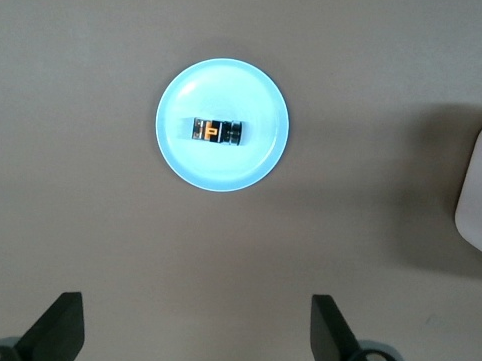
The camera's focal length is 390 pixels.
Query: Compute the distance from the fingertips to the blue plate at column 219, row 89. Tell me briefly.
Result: I'd put it at 421 millimetres.
